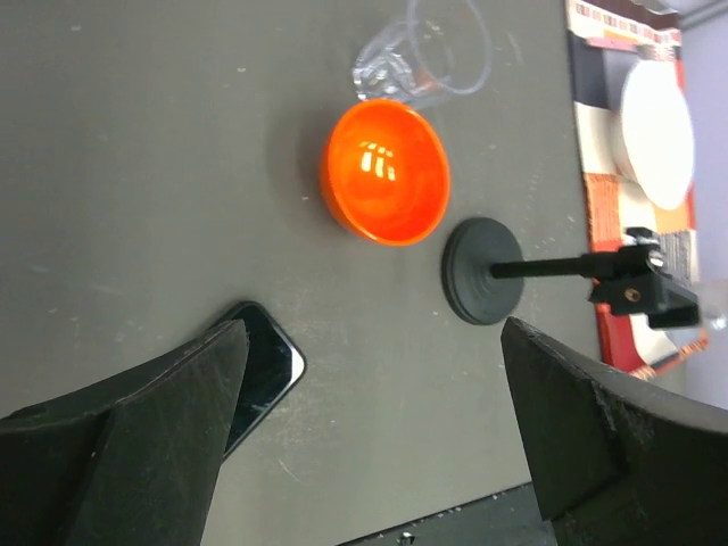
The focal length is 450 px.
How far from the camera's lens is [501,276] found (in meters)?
0.445

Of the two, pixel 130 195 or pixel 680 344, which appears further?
pixel 680 344

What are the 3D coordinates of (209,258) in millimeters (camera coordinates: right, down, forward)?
(-114, -11, 317)

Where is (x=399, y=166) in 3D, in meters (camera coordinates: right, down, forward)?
(0.025, -0.091, 0.376)

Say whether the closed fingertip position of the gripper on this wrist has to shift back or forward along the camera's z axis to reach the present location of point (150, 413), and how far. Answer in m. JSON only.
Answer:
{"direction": "back", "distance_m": 0.062}

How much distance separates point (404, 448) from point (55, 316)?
29.5cm

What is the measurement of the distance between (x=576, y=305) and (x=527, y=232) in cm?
12.9

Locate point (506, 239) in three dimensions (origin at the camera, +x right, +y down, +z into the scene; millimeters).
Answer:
(144, -36, 468)

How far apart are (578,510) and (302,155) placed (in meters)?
0.320

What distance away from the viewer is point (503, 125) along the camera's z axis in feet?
1.637

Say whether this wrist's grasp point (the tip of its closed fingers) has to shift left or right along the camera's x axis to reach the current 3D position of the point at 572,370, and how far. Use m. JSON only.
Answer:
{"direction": "right", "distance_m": 0.044}

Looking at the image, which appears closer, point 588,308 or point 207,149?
point 207,149

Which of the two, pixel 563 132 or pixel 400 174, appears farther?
pixel 563 132

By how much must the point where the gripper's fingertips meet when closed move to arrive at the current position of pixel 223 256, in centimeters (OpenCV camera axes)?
(-10.7, -3.2, 17.4)

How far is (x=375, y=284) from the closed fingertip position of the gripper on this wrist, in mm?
247

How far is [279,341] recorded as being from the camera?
33.3 centimetres

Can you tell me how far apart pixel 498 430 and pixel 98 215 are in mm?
423

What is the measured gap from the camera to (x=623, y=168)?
60.1cm

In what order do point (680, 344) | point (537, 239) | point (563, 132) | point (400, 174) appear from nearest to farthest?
point (400, 174) < point (537, 239) < point (563, 132) < point (680, 344)

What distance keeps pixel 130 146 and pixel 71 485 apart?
279mm

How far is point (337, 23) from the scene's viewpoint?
1.257 feet

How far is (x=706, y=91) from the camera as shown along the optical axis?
30.38 inches

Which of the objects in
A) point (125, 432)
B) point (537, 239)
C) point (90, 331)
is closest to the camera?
point (125, 432)

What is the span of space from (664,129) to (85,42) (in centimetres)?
74.2

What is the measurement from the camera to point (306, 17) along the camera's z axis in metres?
0.367

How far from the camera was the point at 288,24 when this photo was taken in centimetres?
35.7

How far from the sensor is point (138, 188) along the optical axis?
29.4 cm
